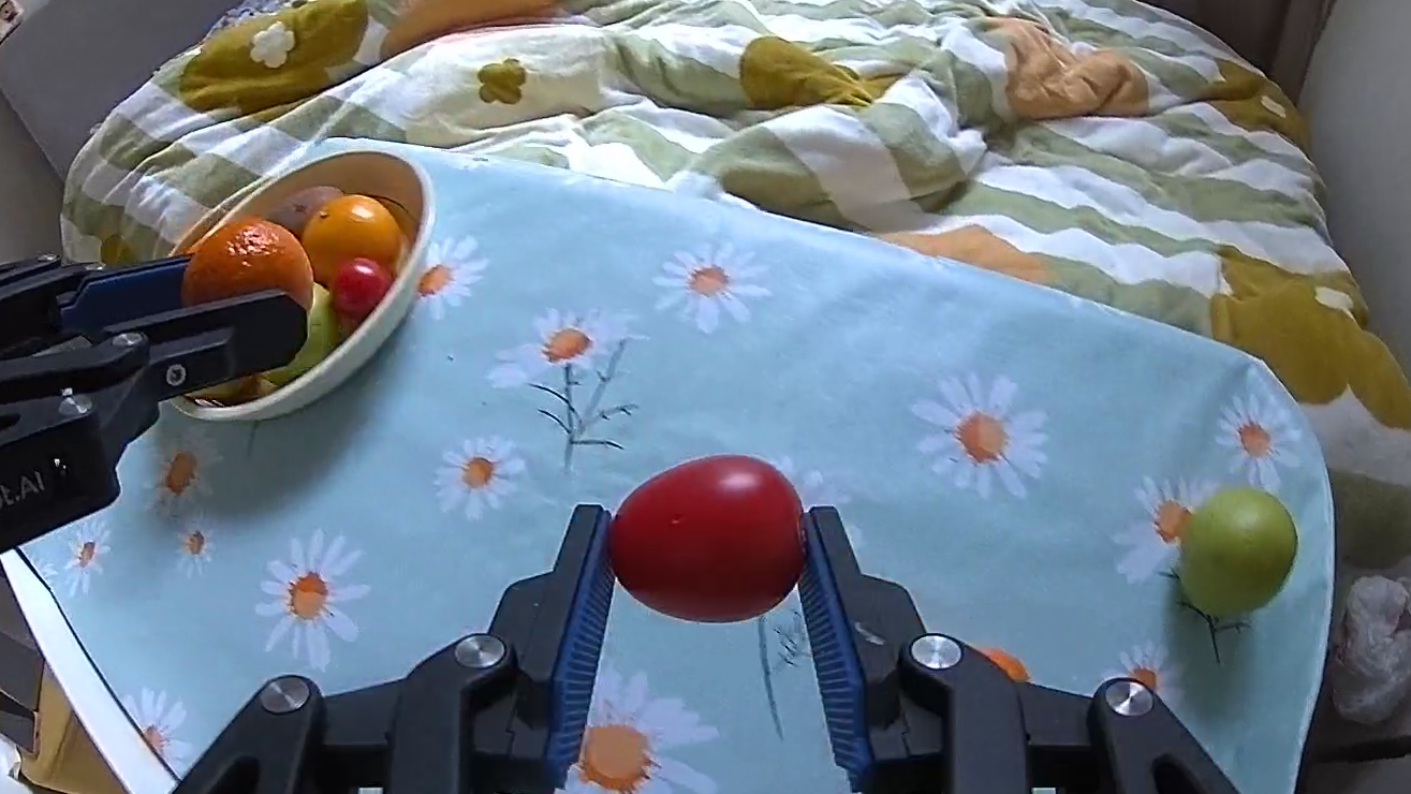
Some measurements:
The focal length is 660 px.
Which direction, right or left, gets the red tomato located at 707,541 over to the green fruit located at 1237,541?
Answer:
right
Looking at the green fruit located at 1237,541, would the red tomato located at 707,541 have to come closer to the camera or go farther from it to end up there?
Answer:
farther
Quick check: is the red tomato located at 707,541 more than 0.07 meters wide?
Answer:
No.
